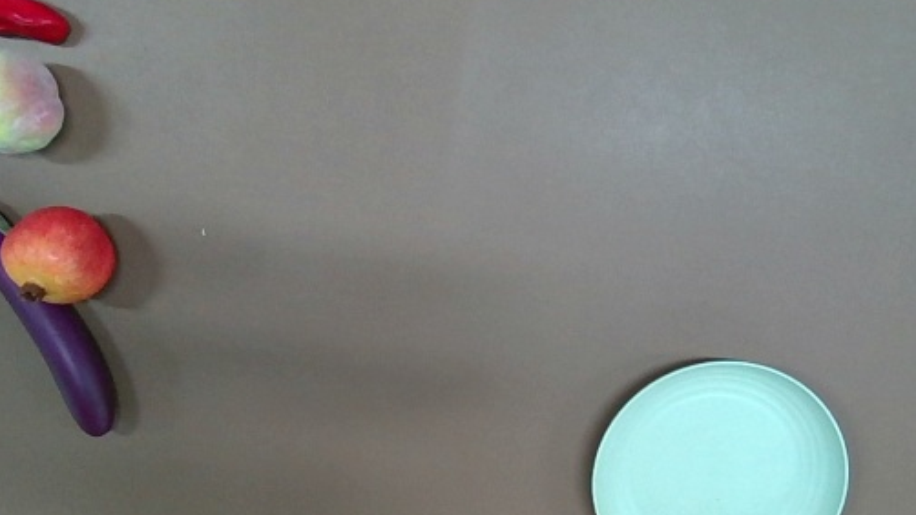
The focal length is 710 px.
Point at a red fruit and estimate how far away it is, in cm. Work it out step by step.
Location: (57, 252)
Edges: (31, 215), (87, 298)
Apparent size = sqrt((87 - 31)^2 + (298 - 215)^2) = 100 px
Physical size ≈ 7.7 cm
Depth = focal length * physical size / apparent size = 710 * 7.7 / 100 = 54.7 cm
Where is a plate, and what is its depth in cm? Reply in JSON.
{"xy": [721, 466], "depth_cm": 63.7}
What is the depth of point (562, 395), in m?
0.633
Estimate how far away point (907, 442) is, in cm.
62.7
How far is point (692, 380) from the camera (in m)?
0.615
